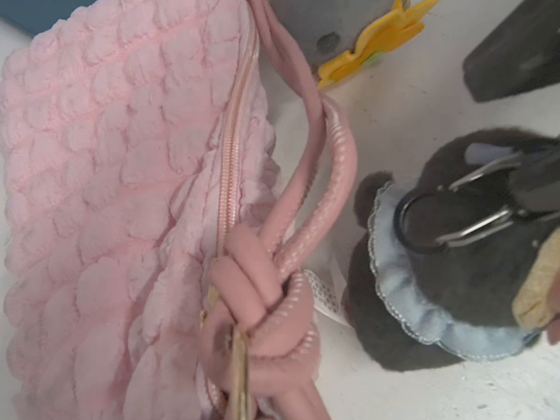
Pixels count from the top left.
Quick one: depth of point (406, 401)? Answer in a sentence.

It's roughly 21.6 cm from the lens.

Which of point (56, 296) or point (499, 69) is the shorter distance from the camera? Answer in a sentence.

Point (499, 69) is in front.

Is point (261, 10) nearer the camera than point (114, 68), or is it the reverse? Tell me briefly.

Point (261, 10), by the look of it.

How much distance separates the camera from point (55, 310)? Tell me briefly.

Estimated at 19.7 cm.

How much distance separates the camera from point (335, 26)? Answer in a sentence.

The camera is 20.1 cm from point (335, 26).

Checking: how far is point (261, 10) from point (114, 68)? Tell me briefly.

roughly 10.3 cm

How far off is point (55, 310) from point (56, 296)? Tell me briefly.

Around 0.8 cm.

